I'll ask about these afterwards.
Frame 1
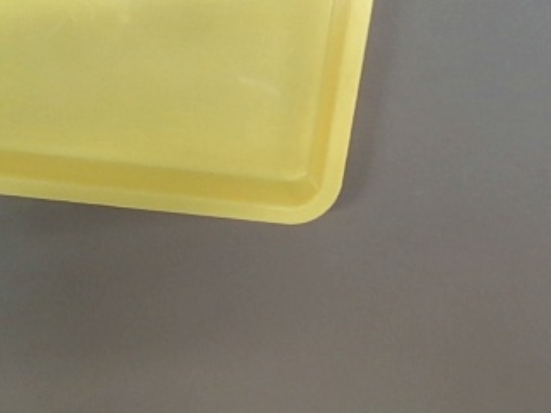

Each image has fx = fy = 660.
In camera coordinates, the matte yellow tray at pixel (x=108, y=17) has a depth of 47.2 centimeters.
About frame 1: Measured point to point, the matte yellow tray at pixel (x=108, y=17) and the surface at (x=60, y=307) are 24.4 centimeters apart.
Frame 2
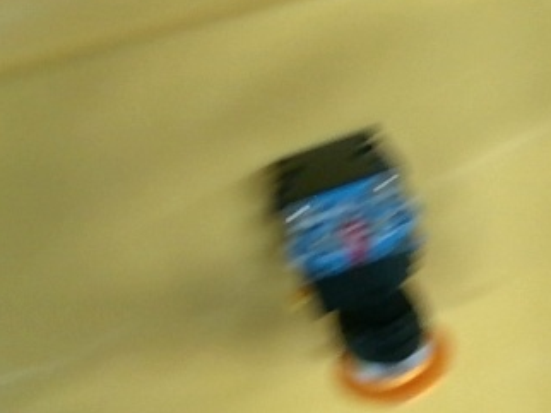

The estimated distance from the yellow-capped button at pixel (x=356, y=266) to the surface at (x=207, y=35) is 7.6 centimeters.
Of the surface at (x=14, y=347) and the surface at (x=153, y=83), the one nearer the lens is the surface at (x=153, y=83).
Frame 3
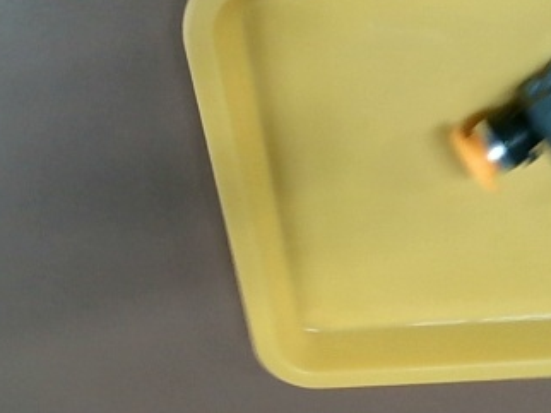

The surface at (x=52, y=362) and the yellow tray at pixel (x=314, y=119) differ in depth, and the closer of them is the yellow tray at pixel (x=314, y=119).
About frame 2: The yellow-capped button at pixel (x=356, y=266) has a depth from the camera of 18.8 centimeters.
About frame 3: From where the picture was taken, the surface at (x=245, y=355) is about 45.6 centimeters away.
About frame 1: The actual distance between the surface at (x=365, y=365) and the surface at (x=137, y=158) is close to 26.7 centimeters.
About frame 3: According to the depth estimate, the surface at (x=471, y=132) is 35.7 centimeters from the camera.
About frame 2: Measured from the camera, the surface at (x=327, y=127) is 19.6 centimeters away.
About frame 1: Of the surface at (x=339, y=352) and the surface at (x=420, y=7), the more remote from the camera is the surface at (x=339, y=352).
